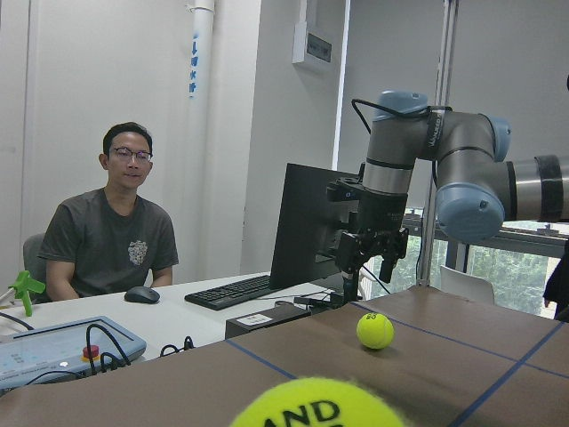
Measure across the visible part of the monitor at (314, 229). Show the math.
Actual span ≈ 30.8 cm
Edge pixels: (307, 281), (324, 169)
Span in pixels = √((324 − 307)² + (281 − 169)²) = 113 px
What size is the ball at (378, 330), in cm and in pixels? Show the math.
Actual span ≈ 7.0 cm
Edge pixels: (356, 330), (394, 330)
Span in pixels = 394 − 356 = 38 px
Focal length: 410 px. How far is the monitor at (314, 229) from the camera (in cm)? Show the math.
Depth = focal length × actual span ÷ span in pixels = 410 × 30.8 ÷ 113 = 111.8 cm
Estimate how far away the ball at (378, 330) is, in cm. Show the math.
Depth = focal length × actual span ÷ span in pixels = 410 × 7.0 ÷ 38 = 75.5 cm
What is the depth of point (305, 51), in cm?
245.0
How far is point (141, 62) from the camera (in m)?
2.35
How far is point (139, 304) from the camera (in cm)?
122.0
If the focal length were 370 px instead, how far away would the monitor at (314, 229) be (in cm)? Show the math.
Depth = focal length × actual span ÷ span in pixels = 370 × 30.8 ÷ 113 = 100.8 cm
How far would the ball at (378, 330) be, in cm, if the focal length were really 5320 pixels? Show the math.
Depth = focal length × actual span ÷ span in pixels = 5320 × 7.0 ÷ 38 = 980.0 cm
